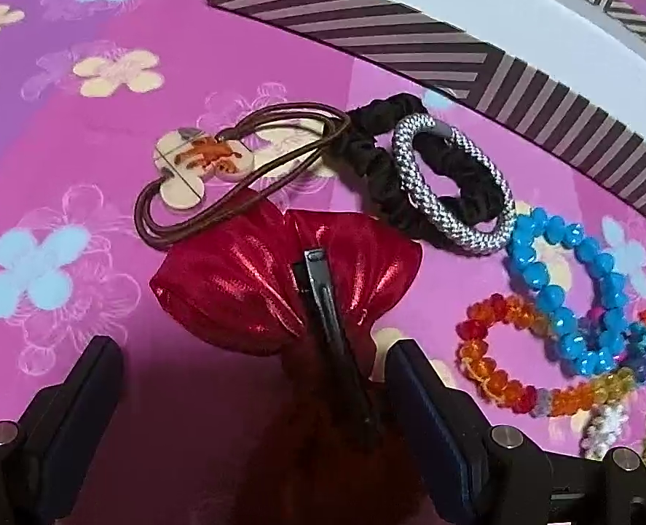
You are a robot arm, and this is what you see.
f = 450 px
Prompt: Could you estimate how far the shiny red bow at x=295, y=337 is from the camera?
Options: 118 millimetres | 173 millimetres
Response: 118 millimetres

Prompt: Range to the spot at x=42, y=154?
Options: 100 millimetres | 211 millimetres | 69 millimetres | 145 millimetres
Response: 145 millimetres

Prompt: What is the depth value of the spot at x=420, y=230?
Options: 599 millimetres | 154 millimetres | 242 millimetres | 381 millimetres
Response: 154 millimetres

Prompt: Tell me how far into the scene the spot at x=108, y=133 sits, measured from the camera.
Options: 254 millimetres | 156 millimetres
Response: 156 millimetres

